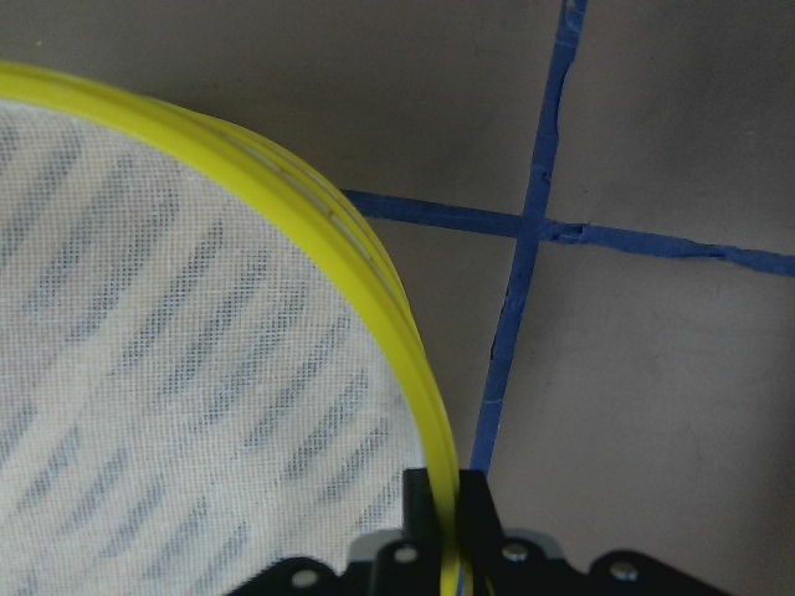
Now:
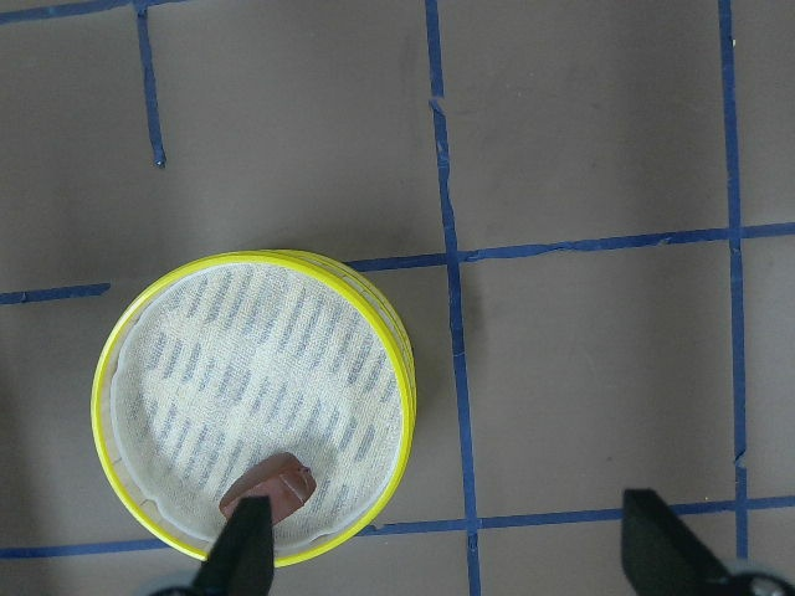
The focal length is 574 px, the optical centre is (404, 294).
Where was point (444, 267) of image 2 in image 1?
[510, 242]
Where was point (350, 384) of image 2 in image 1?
[292, 479]
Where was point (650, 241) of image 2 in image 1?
out of view
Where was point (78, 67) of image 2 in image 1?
out of view
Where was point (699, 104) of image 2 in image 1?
out of view
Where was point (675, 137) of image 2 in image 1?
out of view
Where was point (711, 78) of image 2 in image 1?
out of view
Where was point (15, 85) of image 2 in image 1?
out of view
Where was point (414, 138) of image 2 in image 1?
out of view
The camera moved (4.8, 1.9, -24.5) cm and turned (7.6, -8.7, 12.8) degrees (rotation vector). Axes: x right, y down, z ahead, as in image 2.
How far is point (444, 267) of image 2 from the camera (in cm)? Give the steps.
In image 1: (510, 242)
Lens distortion: small
Without the rotation = (510, 242) rotated by (-7.6, 8.7, -12.8) degrees = (596, 284)
Shift in x = 596 - 444 = 152 px
Pixels from centre = 596 - 404 = 192 px
Depth = (focal length * move right - pixels from centre * move ahead) / shift = (574 * 4.8 - 192 * (-24.5)) / 152 = (2755.2 - (-4704)) / 152 = 7459.2 / 152 = 49.1 cm
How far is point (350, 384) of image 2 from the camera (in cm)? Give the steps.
In image 1: (292, 479)
Lens distortion: small
Without the rotation = (292, 479) rotated by (-7.6, 8.7, -12.8) degrees = (430, 576)
Shift in y = 576 - 384 = 192 px
Pixels from centre = 576 - 294 = 282 px
Depth = (focal length * move down - pixels from centre * move ahead) / shift = (574 * 1.9 - 282 * (-24.5)) / 192 = (1090.6 - (-6909)) / 192 = 7999.6 / 192 = 41.7 cm
